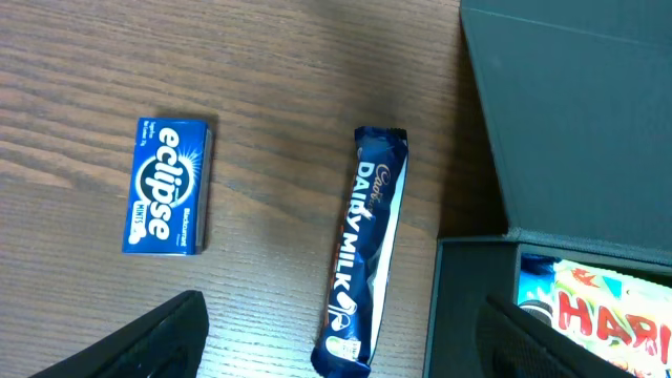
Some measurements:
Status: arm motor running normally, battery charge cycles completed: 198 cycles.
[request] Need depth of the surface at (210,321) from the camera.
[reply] 8 inches
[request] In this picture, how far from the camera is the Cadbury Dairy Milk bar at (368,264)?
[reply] 7 inches
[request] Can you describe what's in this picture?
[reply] A small blue box of Eclipse mints and a Dairy Milk chocolate bar lie on a brown wood-grain surface, beside a dark box-like object with a colourful packet in it, and dark gripper fingers show at the bottom edge.
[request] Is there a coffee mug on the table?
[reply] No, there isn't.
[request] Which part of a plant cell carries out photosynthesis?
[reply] The chloroplast
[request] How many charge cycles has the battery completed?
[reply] 198 cycles
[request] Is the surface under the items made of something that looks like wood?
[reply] Yes, it has a brown wood-grain look.
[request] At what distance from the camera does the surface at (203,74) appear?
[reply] 9 inches
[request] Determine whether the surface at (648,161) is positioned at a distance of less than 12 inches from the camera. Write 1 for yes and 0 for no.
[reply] 1
